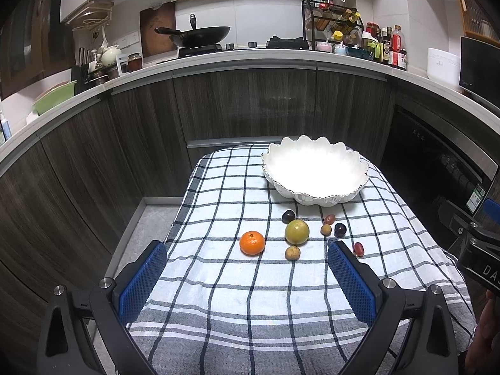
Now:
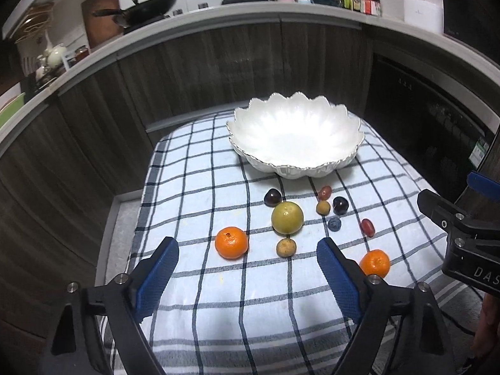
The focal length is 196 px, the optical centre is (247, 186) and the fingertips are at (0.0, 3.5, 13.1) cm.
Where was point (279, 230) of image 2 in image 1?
[289, 240]
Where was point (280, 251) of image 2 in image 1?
[288, 254]
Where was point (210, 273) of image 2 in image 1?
[231, 263]
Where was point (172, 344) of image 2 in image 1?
[190, 308]
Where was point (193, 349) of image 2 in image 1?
[205, 316]
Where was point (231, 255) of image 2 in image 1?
[250, 252]
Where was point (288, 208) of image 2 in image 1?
[299, 224]
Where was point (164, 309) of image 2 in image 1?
[189, 282]
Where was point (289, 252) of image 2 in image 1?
[294, 256]
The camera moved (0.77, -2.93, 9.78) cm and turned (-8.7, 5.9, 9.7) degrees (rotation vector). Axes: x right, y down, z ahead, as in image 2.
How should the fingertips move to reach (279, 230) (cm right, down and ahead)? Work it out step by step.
In image 1: (289, 240)
Lens distortion: small
With the camera's turn undone = (289, 240) rotated by (8.7, -5.9, -9.7) degrees = (273, 203)
Parallax in y = 203 − 230 = -27 px
Pixels from centre = 203 − 186 = 17 px
Depth = (focal length × move down − pixels from centre × move ahead) ÷ parallax = (196 × (-2.93) − 17 × 9.78) ÷ (-27) = (-574.28 − 166.26) ÷ (-27) = -740.54 ÷ (-27) = 27.4 cm
Right of the camera ≈ 4.6 cm
Down from the camera ≈ 6.3 cm
From the fingertips = (right, down, depth) − fingertips = (4.6, 6.3, 27.4) − (0.0, 3.5, 13.1) = (4.6, 2.8, 14.3) cm
Would closing now pinch that exact spot? no
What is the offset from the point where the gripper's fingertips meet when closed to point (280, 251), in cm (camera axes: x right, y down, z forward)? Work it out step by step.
In image 1: (288, 254)
Lens distortion: small
With the camera's turn undone = (288, 254) rotated by (8.7, -5.9, -9.7) degrees = (274, 216)
Parallax in y = 216 − 251 = -35 px
Pixels from centre = 216 − 186 = 30 px
Depth = (focal length × move down − pixels from centre × move ahead) ÷ parallax = (196 × (-2.93) − 30 × 9.78) ÷ (-35) = (-574.28 − 293.4) ÷ (-35) = -867.68 ÷ (-35) = 24.8 cm
Right of the camera ≈ 4.5 cm
Down from the camera ≈ 8.6 cm
From the fingertips = (right, down, depth) − fingertips = (4.5, 8.6, 24.8) − (0.0, 3.5, 13.1) = (4.5, 5.1, 11.7) cm
Would closing now pinch that exact spot? no
